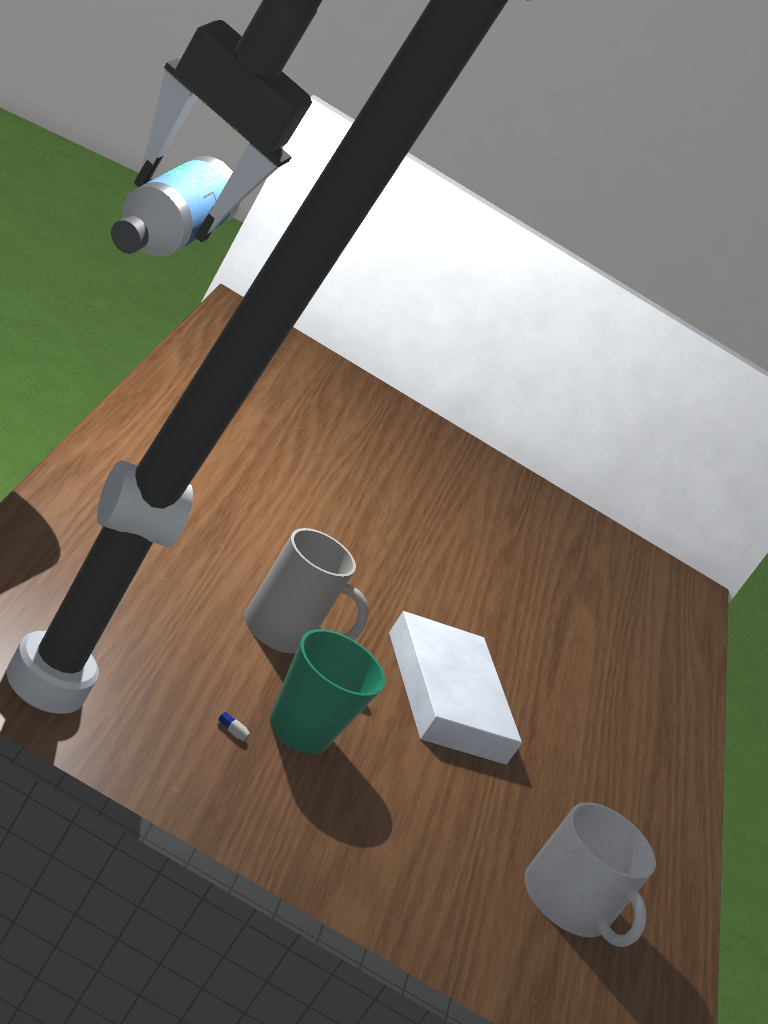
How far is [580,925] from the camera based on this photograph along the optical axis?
1.508 meters

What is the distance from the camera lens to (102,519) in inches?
51.92

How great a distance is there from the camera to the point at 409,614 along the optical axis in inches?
68.95

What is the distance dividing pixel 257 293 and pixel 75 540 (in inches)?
19.55

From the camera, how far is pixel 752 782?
11.071 ft

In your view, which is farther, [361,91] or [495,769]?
[361,91]

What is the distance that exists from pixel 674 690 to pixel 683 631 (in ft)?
0.509

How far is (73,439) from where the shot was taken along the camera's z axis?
175.8 centimetres

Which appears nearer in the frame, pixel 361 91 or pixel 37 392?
pixel 37 392

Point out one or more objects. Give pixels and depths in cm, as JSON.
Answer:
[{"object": "plug", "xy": [234, 726], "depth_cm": 148.9}, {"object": "cup", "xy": [318, 701], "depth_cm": 148.9}]

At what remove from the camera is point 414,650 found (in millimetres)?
1703

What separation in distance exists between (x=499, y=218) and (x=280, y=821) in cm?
98.5

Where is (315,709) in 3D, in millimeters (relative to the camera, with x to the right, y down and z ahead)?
(-59, 170, 1494)

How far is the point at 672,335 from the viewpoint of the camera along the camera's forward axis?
2.178 meters

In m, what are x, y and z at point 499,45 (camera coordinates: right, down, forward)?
(0.281, -1.134, 4.211)

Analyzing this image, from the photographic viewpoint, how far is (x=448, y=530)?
6.632 ft

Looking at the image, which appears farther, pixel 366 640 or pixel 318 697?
pixel 366 640

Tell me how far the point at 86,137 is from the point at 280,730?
302.4cm
